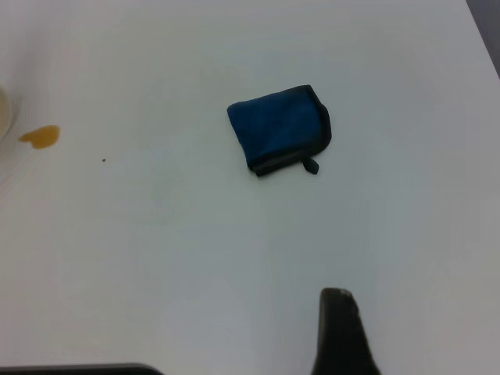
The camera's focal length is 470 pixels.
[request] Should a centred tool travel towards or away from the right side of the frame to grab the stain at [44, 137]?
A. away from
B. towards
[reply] A
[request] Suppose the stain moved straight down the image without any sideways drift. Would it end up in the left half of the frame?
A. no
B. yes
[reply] B
